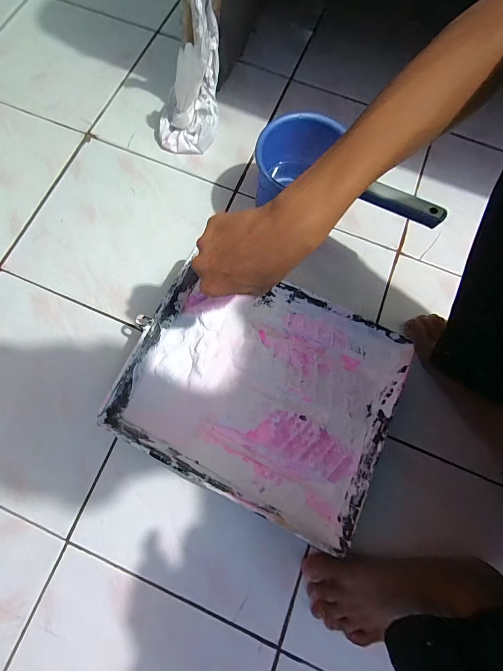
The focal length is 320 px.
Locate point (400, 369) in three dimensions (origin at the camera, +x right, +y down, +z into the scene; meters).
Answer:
(0.196, 0.044, 0.471)

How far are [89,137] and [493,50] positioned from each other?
22.79 inches

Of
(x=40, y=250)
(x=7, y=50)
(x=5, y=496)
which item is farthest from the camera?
(x=7, y=50)

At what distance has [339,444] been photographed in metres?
0.46

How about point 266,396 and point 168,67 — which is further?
point 168,67

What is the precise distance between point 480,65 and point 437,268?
0.37 m

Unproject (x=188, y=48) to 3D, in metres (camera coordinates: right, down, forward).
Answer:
(-0.095, -0.422, 0.457)

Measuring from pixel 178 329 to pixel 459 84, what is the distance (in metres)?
0.39

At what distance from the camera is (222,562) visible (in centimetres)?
43.3

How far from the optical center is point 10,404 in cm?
44.1

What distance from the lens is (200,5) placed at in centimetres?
44.8

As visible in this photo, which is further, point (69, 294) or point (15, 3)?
point (15, 3)

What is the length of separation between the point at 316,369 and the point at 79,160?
1.808ft

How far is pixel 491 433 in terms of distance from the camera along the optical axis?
1.673 ft

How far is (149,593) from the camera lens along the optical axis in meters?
0.41

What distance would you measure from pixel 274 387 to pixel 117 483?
256 mm

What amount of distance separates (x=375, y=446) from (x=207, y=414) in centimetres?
22.2

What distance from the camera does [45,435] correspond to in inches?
17.50

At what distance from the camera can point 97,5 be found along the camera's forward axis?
0.62m

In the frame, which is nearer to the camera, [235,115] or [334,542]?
[334,542]

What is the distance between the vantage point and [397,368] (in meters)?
0.49

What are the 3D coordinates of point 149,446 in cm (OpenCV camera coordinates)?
(-13.2, 14.0, 40.3)

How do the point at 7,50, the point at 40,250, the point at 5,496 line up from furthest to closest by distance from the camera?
the point at 7,50 > the point at 40,250 > the point at 5,496
